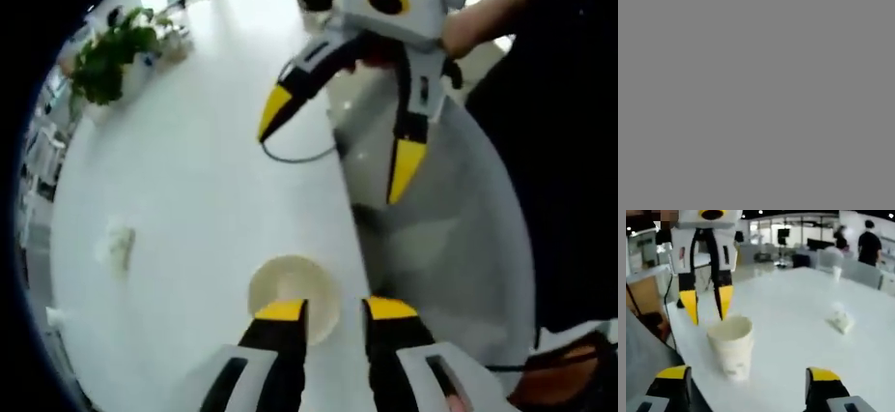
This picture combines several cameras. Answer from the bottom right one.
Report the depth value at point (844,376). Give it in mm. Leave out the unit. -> 233
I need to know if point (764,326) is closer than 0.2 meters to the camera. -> No.
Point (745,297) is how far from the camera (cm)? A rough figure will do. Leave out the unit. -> 58
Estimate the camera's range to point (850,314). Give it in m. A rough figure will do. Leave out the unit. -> 0.47
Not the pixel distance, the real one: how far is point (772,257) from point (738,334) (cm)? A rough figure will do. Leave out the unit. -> 549
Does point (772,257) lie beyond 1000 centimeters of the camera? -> No.
